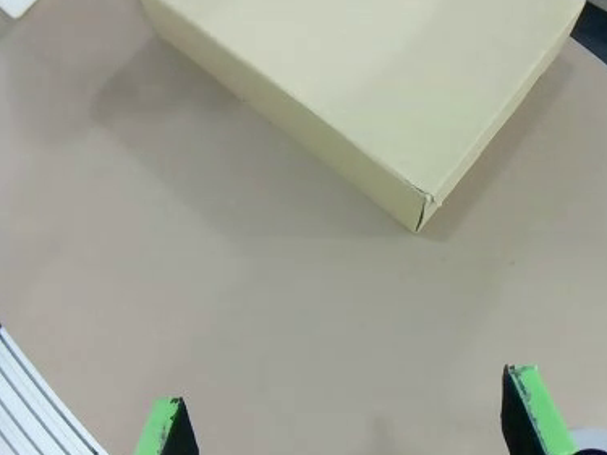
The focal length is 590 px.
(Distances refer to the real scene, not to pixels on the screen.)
**Question:** Let me check the distance from the spot at pixel (10,410) to the spot at pixel (450,5).
**Answer:** That's roughly 26.7 in.

**Question:** Give me the depth of the spot at pixel (560,10).
**Answer:** Its depth is about 16.0 in.

**Question:** Please estimate how far the spot at pixel (470,140) lies from the spot at pixel (7,28).
**Answer:** Approximately 21.7 in.

